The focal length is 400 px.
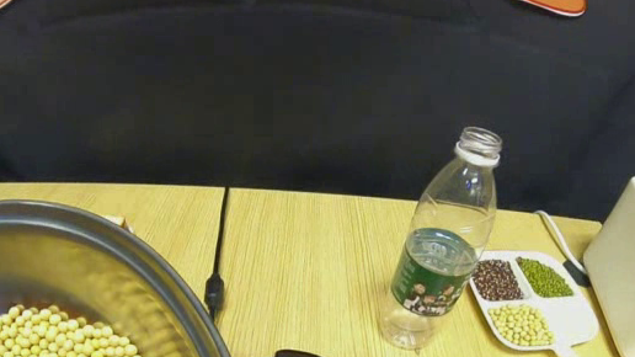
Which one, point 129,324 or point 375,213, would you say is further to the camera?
point 375,213

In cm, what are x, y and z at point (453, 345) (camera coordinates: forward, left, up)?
(32.7, -13.5, -17.2)

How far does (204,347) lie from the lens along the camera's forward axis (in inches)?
4.73

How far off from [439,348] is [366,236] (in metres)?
0.190

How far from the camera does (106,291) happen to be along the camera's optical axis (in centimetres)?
17.0

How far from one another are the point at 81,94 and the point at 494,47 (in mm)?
583

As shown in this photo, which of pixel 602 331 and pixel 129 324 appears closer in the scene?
pixel 129 324

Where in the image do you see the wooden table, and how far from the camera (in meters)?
(323, 267), 0.415 meters

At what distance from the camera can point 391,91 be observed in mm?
540

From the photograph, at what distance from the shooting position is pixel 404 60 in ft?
1.706

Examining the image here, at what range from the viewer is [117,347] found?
0.169 m

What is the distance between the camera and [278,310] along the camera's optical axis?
0.349 meters

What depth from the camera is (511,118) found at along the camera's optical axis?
0.558 meters

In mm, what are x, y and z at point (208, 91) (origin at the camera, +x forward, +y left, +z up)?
(512, 144, 139)

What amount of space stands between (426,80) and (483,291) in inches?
12.99

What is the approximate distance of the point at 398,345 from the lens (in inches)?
12.59

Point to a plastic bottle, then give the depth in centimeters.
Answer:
(444, 244), 26.3 centimeters

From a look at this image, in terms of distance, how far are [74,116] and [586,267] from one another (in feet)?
2.502

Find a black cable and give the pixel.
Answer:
(218, 254)

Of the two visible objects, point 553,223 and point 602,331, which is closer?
point 602,331
